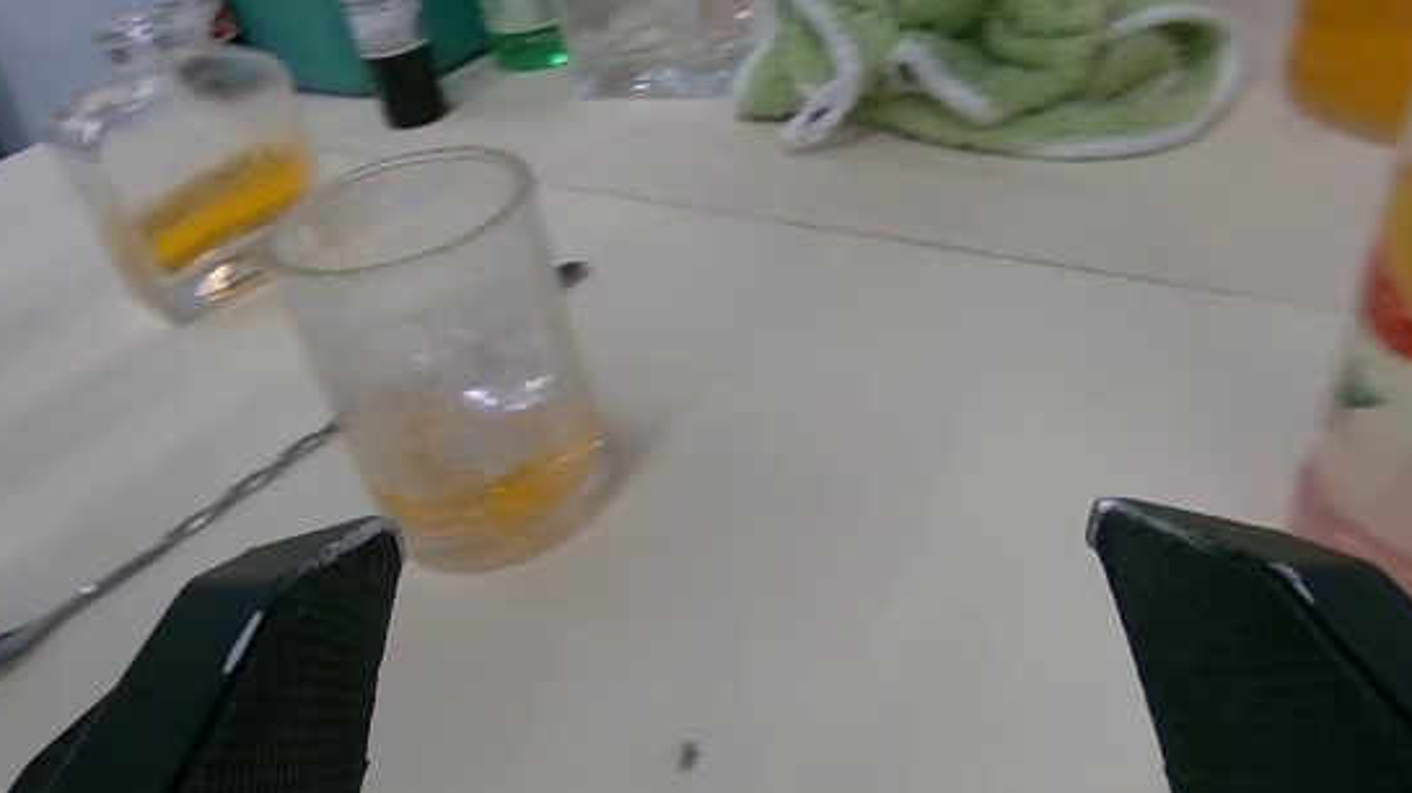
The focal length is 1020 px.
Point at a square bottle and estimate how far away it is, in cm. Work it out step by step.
Pixel: (185, 180)
Opposite edges: (115, 259), (267, 56)
Span in pixels = √((267 − 115)² + (259 − 56)²) = 254 px
True span ≈ 10.7 cm
Depth = focal length × true span / span in pixels = 1020 × 10.7 / 254 = 43.0 cm
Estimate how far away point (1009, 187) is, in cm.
39.4
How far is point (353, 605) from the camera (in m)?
0.087
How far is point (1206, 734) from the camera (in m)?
0.083
